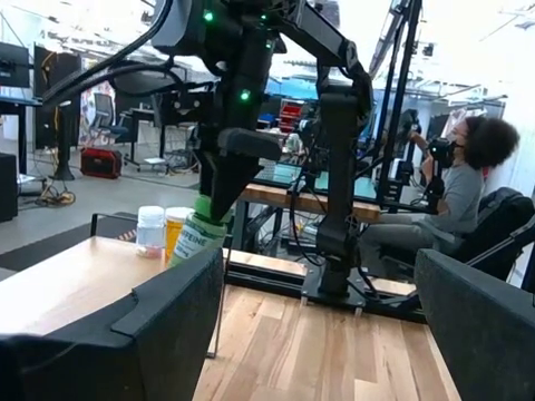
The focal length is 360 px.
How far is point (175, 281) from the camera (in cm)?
8.1
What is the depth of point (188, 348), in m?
0.08
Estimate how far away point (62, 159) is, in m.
4.39
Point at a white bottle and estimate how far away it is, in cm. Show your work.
Pixel: (152, 215)
Endpoints: (150, 206), (150, 257)
Apparent size = 257 - 206 = 51 px
True size ≈ 7.0 cm
Depth = focal length × true size / apparent size = 360 × 7.0 / 51 = 49.4 cm
